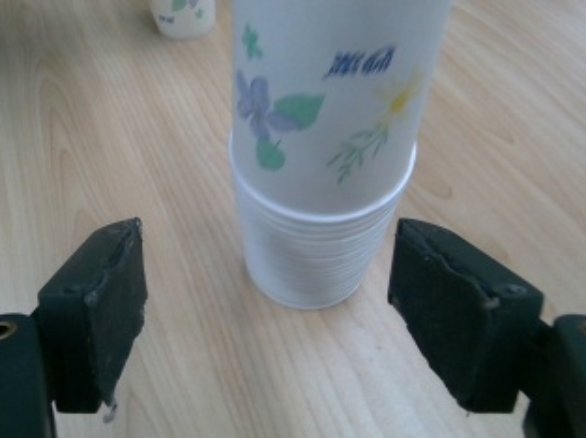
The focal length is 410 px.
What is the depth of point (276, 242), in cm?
16.6
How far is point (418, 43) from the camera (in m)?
0.097
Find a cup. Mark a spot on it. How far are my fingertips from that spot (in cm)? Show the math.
Where the fingertips would meet: at (267, 248), depth: about 11.2 cm
Cup: at (190, 21), depth: about 34.1 cm
Forward = object depth - fingertip depth = 34.1 - 11.2 = 22.9 cm
Right of the fingertips: about -4.7 cm
Down from the fingertips: about -17.7 cm
Total distance = sqrt(forward^2 + right^2 + down^2) = sqrt(22.9^2 + (-4.7)^2 + (-17.7)^2) = 29.3 cm
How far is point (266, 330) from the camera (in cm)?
22.5
